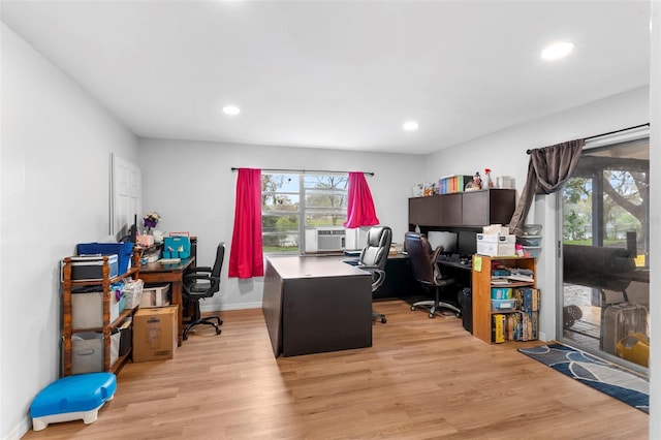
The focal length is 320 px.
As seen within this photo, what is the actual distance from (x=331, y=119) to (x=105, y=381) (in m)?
3.03

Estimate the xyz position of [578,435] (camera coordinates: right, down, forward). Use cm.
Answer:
(153, 133, 198)

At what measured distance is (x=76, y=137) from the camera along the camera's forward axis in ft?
8.55

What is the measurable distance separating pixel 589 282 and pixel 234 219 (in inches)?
167

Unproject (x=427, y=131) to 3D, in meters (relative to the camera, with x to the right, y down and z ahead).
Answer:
(1.23, -1.12, 4.08)

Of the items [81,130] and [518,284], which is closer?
[81,130]

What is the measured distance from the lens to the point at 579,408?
225cm

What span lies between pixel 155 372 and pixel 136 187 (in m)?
2.34

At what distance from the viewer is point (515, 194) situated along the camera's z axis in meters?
3.78

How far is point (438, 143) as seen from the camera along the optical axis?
471cm

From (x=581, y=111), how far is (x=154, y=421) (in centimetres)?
442

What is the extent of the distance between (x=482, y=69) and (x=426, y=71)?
0.41m

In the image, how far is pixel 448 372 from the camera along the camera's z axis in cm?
275

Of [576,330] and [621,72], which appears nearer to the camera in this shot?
[621,72]

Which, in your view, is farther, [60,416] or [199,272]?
[199,272]

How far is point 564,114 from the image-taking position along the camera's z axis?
10.7 feet

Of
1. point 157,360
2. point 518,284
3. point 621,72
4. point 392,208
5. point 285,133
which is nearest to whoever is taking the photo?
point 621,72

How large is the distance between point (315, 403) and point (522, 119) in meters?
3.54

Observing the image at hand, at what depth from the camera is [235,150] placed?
15.4ft

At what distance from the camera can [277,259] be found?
429 cm

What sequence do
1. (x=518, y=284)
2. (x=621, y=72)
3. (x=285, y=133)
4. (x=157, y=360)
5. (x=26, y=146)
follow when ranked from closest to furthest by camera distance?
(x=26, y=146)
(x=621, y=72)
(x=157, y=360)
(x=518, y=284)
(x=285, y=133)

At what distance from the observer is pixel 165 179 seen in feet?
14.5

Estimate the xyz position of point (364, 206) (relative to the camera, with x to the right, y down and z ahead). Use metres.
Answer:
(0.54, -0.23, 5.20)
